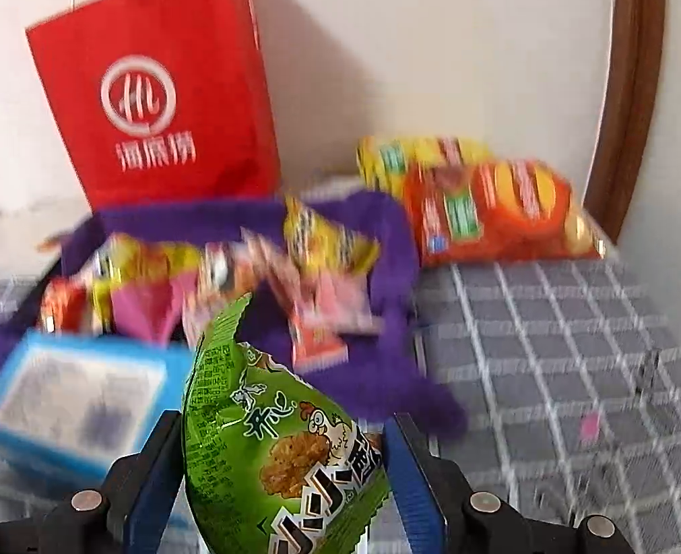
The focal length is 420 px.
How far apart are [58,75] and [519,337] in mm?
496

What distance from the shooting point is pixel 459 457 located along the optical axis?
0.221m

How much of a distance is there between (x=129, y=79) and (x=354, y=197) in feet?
0.826

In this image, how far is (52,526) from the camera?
5.4cm

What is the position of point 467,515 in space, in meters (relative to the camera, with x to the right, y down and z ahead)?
(0.027, 0.047, 0.072)

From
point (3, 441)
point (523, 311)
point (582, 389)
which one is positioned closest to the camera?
point (3, 441)

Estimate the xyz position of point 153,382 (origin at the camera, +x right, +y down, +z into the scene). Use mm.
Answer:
(-99, 56, 201)

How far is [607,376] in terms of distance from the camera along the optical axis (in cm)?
25.9

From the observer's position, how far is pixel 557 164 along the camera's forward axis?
53.2cm

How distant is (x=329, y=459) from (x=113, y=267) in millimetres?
253

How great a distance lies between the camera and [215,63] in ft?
1.100

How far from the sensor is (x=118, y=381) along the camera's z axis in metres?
0.201

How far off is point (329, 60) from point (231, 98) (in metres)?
0.151

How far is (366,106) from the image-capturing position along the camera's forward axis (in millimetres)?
485

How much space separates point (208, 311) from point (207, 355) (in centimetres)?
16.3

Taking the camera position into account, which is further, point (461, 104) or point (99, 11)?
point (461, 104)

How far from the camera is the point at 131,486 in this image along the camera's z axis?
72 mm

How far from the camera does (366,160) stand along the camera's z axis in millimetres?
454

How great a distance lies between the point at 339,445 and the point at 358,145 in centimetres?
43.2

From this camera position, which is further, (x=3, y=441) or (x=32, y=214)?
(x=32, y=214)

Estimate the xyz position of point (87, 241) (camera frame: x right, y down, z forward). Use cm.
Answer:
(-26.7, -4.3, 38.2)

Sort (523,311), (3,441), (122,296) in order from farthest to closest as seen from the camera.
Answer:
(523,311) → (122,296) → (3,441)

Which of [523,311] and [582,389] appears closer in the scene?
[582,389]
